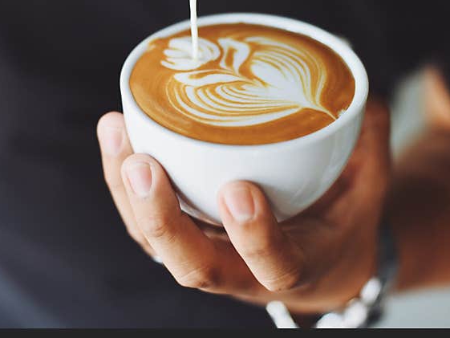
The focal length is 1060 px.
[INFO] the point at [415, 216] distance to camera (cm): 63
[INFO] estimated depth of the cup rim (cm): 51
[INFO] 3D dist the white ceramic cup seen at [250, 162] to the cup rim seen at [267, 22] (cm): 11
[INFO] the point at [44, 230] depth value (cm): 64
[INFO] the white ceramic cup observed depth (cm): 42
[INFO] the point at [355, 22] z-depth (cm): 67
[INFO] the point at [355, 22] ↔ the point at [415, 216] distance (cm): 13
